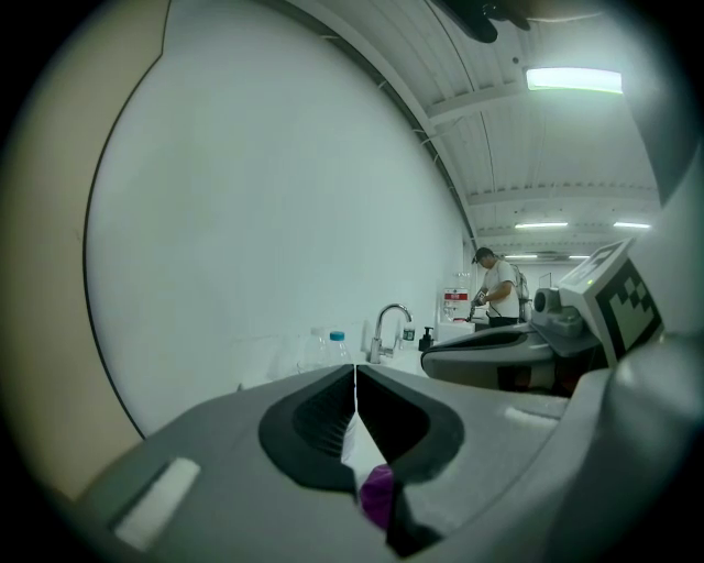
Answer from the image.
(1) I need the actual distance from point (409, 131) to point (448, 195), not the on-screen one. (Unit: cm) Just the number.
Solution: 133.5
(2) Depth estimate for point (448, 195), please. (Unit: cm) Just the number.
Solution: 225.1
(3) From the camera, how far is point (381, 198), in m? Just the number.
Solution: 0.841
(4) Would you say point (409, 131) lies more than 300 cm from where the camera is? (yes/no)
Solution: No.
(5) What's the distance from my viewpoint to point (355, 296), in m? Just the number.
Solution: 0.687
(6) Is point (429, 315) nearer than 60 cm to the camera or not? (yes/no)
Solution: No.
